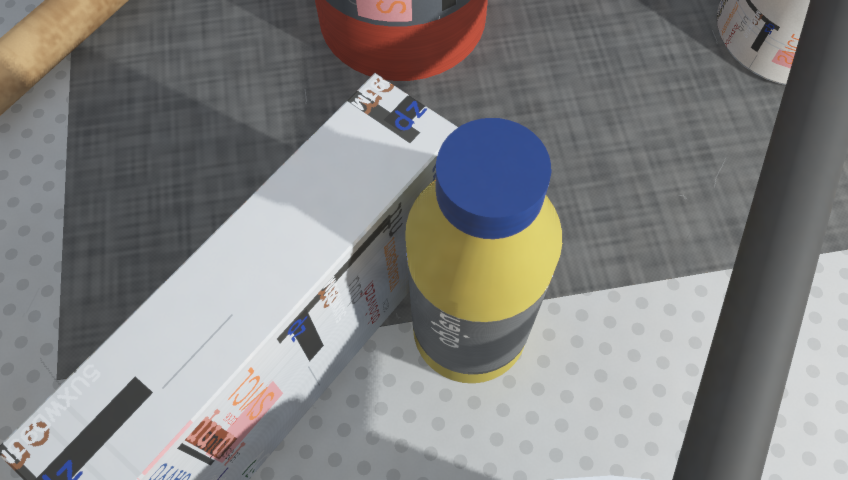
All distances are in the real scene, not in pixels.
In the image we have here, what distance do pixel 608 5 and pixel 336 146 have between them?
211 millimetres

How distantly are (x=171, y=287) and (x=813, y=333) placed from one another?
0.26 meters

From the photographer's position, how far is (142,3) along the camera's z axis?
38.9 cm

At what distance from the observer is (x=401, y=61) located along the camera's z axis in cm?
35.2

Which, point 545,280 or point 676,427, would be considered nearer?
point 545,280

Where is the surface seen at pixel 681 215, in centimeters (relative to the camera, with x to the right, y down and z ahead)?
(11.8, -1.1, 33.2)

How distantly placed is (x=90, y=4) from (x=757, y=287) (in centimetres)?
33.1

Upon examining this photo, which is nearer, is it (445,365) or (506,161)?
(506,161)

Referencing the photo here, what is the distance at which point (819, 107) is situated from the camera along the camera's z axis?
0.22m

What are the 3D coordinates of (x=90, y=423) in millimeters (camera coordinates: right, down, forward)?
(-94, 52, 206)

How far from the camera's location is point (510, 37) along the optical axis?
37.7cm

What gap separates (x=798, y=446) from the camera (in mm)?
290

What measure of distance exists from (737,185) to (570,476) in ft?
0.51

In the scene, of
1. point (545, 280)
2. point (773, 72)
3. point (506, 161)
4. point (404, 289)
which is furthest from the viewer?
point (773, 72)

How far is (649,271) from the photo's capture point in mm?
321

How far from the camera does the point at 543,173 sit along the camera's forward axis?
0.617 feet

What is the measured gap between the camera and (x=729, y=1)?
357 mm

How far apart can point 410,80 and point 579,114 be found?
85mm

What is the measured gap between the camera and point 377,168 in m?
0.24

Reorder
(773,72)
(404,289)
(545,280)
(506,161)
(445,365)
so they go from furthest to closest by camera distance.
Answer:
(773,72) > (404,289) > (445,365) > (545,280) > (506,161)

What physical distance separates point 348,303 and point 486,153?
9.2cm

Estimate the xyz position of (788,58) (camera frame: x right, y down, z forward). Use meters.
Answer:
(0.171, -0.085, 0.342)
